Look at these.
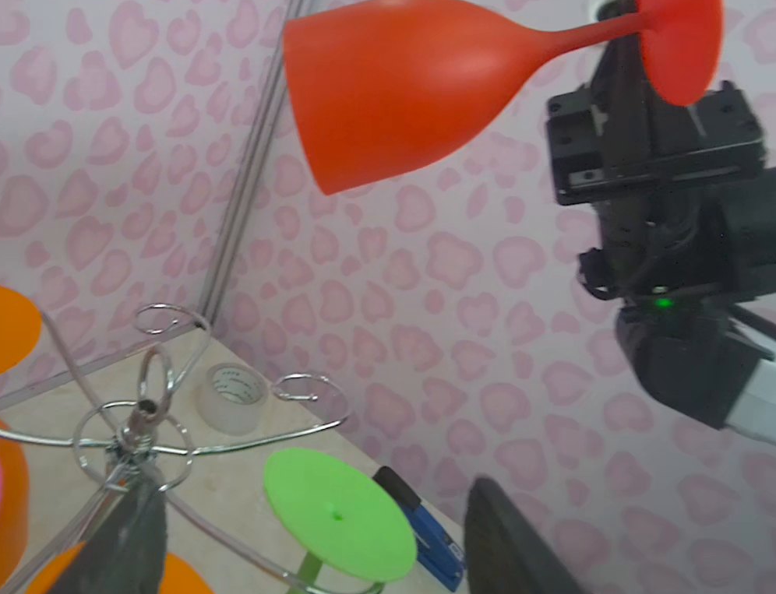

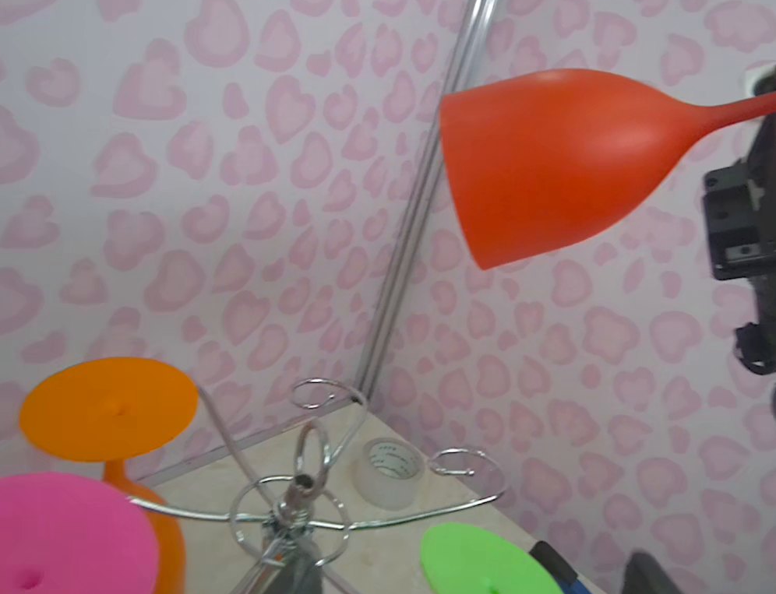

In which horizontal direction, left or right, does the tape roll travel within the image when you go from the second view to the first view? left
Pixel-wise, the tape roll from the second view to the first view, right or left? left
